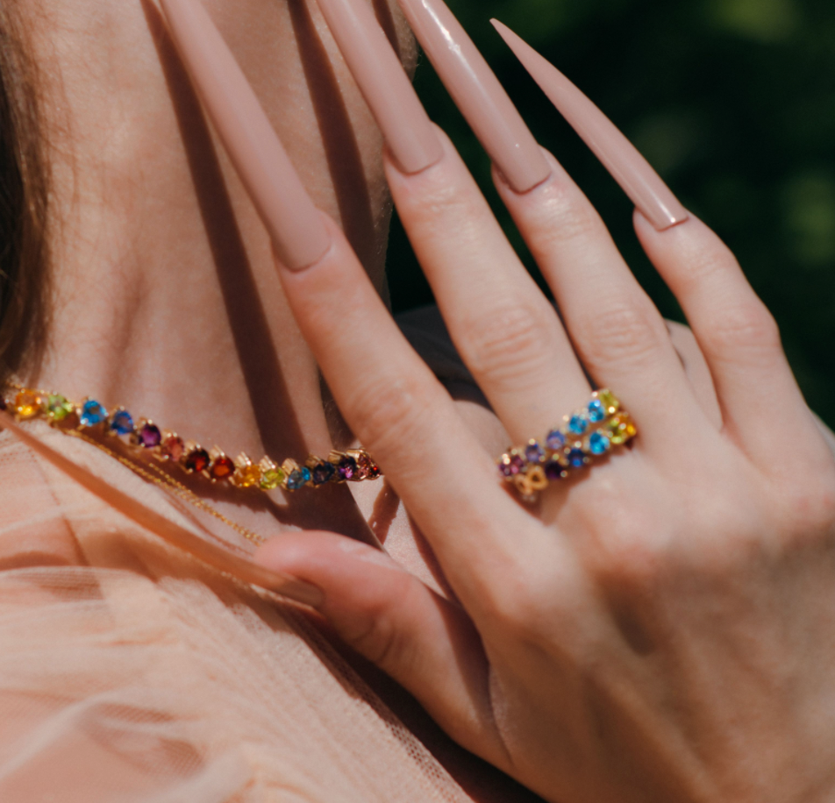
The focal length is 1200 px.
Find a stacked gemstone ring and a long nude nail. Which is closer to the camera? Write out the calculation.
Stacked gemstone ring: at (569, 446), depth ≈ 18.6 cm
Long nude nail: at (601, 137), depth ≈ 21.2 cm
Compare the depths: 18.6 < 21.2
Closer to the camera: stacked gemstone ring
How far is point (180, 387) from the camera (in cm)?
20.7
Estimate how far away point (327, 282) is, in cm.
18.6
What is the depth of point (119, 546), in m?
0.184
